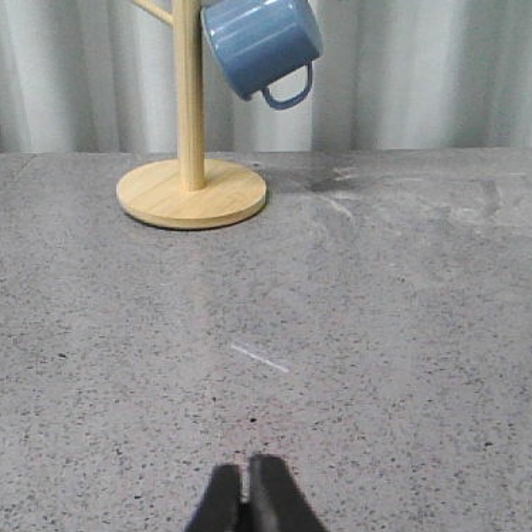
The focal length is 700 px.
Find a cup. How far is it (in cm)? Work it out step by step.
Pixel: (261, 39)
Edge pixels: (213, 55), (319, 55)
Span in the image = 319 - 213 = 106 px
Actual span ≈ 7.9 cm
Depth = focal length * actual span / span in the image = 700 * 7.9 / 106 = 52.2 cm
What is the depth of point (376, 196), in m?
0.601
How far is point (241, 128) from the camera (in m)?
0.716
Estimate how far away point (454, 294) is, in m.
0.459
